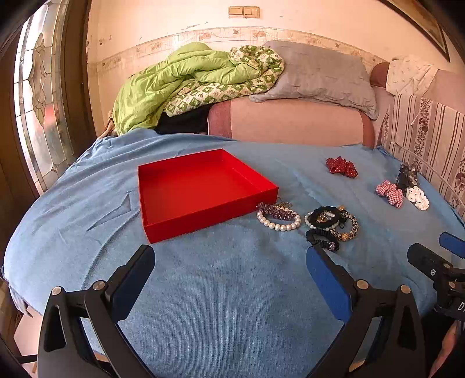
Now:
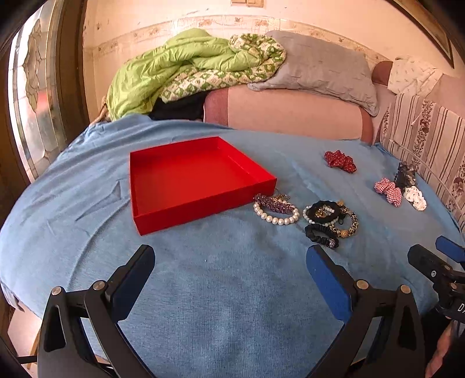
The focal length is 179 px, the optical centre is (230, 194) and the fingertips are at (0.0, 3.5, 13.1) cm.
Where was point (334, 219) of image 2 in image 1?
[334, 223]
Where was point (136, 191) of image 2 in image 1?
[145, 202]
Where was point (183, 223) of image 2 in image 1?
[191, 231]
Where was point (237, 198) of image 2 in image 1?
[241, 207]
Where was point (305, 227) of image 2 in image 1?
[306, 232]
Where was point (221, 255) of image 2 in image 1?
[226, 261]
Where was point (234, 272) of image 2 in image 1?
[238, 276]
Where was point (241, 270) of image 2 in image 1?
[244, 274]
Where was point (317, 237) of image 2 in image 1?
[317, 240]
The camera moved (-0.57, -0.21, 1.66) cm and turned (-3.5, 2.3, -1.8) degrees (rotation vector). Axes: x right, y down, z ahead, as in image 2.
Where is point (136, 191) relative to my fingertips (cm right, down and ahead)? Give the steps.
Match in image 1: (145, 202)
Lens distortion: too large to triangulate
Depth ≈ 30.2 cm
Right of the camera ≈ -17.8 cm
Down from the camera ≈ -0.5 cm
Offset = (right, down, depth) - fingertips = (-17.8, -0.5, 30.2) - (0.0, 3.5, 13.1) = (-17.8, -4.0, 17.1) cm
Would closing now pinch that exact spot? no
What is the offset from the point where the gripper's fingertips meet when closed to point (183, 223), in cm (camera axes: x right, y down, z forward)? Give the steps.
Match in image 1: (191, 231)
Lens distortion: small
With the camera's turn undone = (191, 231) rotated by (3.5, -2.3, 1.8) degrees = (183, 219)
Disparity in y = 219 - 223 = -4 px, too small to triangulate
Depth ≈ 25.1 cm
Right of the camera ≈ -6.8 cm
Down from the camera ≈ 4.2 cm
Offset = (right, down, depth) - fingertips = (-6.8, 4.2, 25.1) - (0.0, 3.5, 13.1) = (-6.8, 0.7, 12.0) cm
Would closing now pinch that exact spot? no
